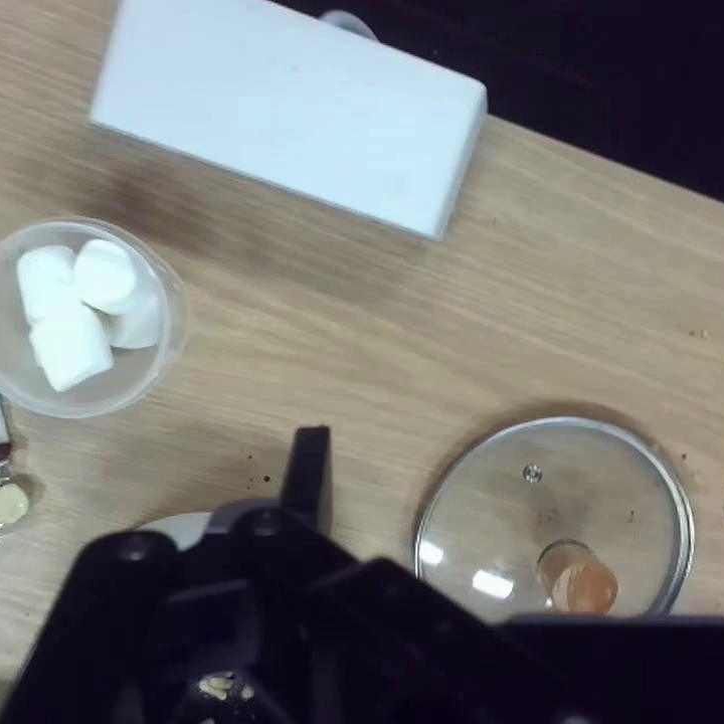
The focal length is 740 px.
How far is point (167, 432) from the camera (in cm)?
41.0
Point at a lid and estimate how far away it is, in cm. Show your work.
Pixel: (562, 481)
Edge pixels: (419, 523), (690, 511)
Size in the image = √((690 - 419)² + (523 - 511)²) = 271 px
Physical size ≈ 16.6 cm
Depth = focal length × physical size / size in the image = 740 × 16.6 / 271 = 45.3 cm
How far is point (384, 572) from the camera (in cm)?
9.6
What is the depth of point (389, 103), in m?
0.34
